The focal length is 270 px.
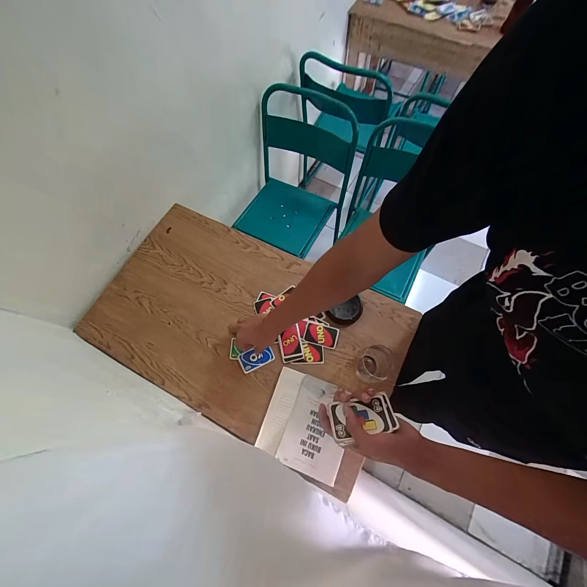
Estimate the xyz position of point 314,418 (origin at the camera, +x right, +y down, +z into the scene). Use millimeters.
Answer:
(49, 287, 616)

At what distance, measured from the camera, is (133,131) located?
1.05m

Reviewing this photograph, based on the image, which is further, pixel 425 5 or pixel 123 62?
pixel 425 5

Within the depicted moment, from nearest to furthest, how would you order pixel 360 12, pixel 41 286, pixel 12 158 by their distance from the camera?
1. pixel 12 158
2. pixel 41 286
3. pixel 360 12

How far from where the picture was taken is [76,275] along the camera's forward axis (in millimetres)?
706

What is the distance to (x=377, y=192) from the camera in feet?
5.28

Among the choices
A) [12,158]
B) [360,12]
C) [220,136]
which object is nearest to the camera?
[12,158]

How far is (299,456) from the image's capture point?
589 millimetres

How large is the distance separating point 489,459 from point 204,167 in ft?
4.37

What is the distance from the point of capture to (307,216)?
1.13m

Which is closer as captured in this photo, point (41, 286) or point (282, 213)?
point (41, 286)

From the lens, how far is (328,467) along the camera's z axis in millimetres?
584

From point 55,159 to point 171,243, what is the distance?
309 mm

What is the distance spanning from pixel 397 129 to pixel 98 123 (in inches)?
45.85

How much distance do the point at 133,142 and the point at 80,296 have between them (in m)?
0.72

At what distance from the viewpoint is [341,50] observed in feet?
4.72

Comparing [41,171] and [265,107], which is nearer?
[41,171]

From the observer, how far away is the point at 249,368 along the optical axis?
0.67m

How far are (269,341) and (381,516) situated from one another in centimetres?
61.0

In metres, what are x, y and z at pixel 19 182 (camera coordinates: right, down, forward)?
(-0.558, -0.227, 0.545)

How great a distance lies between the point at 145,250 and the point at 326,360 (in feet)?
2.00

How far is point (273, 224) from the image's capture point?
3.660 ft

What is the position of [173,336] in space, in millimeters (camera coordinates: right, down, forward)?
(-317, 114, 706)
